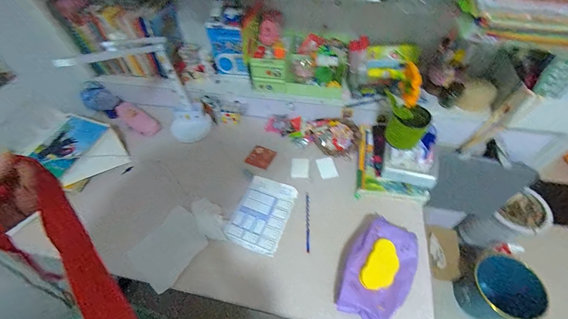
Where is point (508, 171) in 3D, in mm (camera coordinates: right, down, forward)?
(710, 38, 827)

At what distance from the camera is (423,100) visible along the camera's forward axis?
0.799m

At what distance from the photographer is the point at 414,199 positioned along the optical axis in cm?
70.7

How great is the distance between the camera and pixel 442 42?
72.0 centimetres

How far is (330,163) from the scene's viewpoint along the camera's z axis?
80.5cm

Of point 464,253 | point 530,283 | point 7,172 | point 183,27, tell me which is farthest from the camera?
point 464,253

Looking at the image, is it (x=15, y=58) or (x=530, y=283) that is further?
(x=530, y=283)

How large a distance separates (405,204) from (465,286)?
813mm

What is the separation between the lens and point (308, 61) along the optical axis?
813 mm

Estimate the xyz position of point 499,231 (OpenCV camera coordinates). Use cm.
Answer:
(93.4, 31.2, 113.3)

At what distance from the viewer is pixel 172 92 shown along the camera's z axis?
0.980m

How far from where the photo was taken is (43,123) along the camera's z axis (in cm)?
89.2

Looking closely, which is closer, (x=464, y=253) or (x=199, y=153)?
(x=199, y=153)

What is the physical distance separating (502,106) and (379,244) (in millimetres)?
521

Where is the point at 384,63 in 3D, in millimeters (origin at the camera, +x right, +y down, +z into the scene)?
(291, -277, 757)

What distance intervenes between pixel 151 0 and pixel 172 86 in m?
0.291

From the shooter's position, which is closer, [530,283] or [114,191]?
[114,191]

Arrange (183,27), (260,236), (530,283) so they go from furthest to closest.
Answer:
(530,283), (183,27), (260,236)

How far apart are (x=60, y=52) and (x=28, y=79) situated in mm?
247

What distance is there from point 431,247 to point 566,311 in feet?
3.776

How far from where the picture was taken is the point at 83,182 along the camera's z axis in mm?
778

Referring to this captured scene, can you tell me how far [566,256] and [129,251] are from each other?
2.378 m

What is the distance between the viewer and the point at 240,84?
0.874 meters
